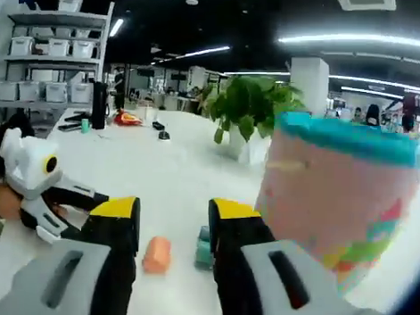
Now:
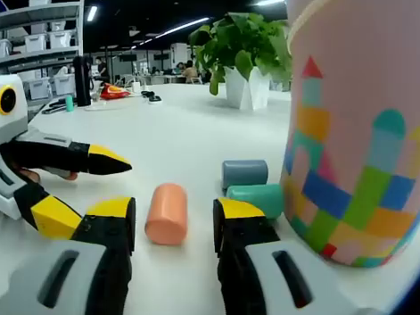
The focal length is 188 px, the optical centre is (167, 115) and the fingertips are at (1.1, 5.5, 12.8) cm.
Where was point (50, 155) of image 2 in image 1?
[78, 199]
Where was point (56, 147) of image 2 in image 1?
[83, 196]
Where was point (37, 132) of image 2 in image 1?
[67, 180]
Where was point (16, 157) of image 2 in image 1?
[51, 198]
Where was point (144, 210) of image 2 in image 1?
[142, 249]
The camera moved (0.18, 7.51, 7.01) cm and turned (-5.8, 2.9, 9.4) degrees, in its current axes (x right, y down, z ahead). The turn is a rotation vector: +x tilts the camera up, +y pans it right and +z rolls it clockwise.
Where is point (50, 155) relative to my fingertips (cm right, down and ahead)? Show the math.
In image 1: (78, 199)
Lens distortion: too large to triangulate
Depth ≈ 16.3 cm
Right of the camera ≈ -12.1 cm
Down from the camera ≈ 4.2 cm
From the fingertips = (right, down, depth) − fingertips = (-12.1, 4.2, 16.3) − (1.1, 5.5, 12.8) = (-13.2, -1.3, 3.5) cm
Between the fingers? no
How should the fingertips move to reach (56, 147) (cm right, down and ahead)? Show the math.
In image 1: (83, 196)
Lens distortion: too large to triangulate
Depth ≈ 16.4 cm
Right of the camera ≈ -11.3 cm
Down from the camera ≈ 3.3 cm
From the fingertips = (right, down, depth) − fingertips = (-11.3, 3.3, 16.4) − (1.1, 5.5, 12.8) = (-12.4, -2.2, 3.6) cm
Between the fingers? no
